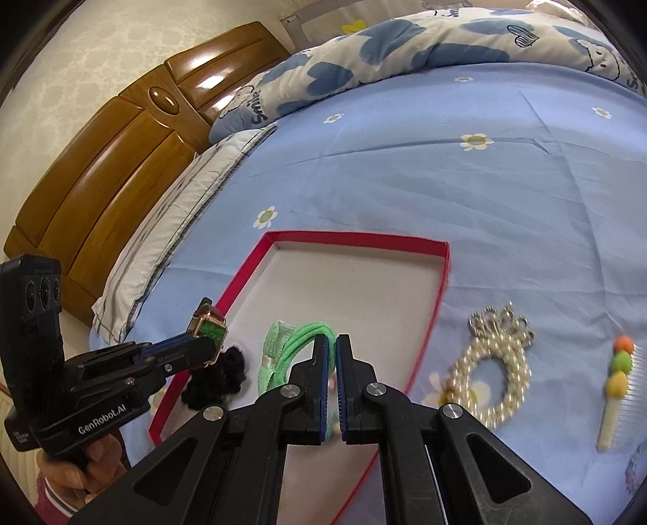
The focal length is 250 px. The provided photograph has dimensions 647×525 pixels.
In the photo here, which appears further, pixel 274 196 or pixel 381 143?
pixel 274 196

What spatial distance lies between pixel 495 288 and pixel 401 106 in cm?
41.2

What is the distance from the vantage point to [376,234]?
20.8cm

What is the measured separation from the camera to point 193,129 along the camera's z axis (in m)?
0.812

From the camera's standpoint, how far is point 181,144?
787mm

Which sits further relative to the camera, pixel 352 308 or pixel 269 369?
pixel 352 308

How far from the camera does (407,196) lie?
252 mm

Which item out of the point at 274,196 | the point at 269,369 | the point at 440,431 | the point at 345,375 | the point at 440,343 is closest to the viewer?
the point at 440,431

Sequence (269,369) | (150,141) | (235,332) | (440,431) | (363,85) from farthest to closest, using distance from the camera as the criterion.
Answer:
1. (150,141)
2. (363,85)
3. (235,332)
4. (269,369)
5. (440,431)

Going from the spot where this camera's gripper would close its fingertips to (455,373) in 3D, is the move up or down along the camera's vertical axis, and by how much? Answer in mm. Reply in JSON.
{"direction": "down", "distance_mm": 24}

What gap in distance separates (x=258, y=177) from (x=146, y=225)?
0.435 meters

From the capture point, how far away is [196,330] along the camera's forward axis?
6.23 inches

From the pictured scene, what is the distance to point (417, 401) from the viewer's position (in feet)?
0.468

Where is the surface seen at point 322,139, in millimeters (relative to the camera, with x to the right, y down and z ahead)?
(-14, -274, 441)

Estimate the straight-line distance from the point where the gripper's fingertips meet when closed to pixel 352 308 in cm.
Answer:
8.2

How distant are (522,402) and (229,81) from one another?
1.440m

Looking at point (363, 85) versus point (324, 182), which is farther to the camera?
point (363, 85)

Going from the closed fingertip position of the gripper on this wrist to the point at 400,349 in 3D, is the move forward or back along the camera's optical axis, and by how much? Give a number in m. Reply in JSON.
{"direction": "forward", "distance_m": 0.040}

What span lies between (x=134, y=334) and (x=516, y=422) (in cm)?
58.5

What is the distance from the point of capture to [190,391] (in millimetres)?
201

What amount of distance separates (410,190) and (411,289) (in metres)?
0.126

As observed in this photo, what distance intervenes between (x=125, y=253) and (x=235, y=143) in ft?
1.539

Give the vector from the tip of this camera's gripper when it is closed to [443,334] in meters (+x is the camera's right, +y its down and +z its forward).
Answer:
(0.081, 0.004, 0.032)

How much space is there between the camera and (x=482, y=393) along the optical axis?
12.4 cm

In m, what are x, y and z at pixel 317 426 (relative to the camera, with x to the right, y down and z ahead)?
(-0.004, 0.046, 0.067)

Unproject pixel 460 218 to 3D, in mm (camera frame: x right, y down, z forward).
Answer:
(123, -55, 205)

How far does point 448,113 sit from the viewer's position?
30.9cm
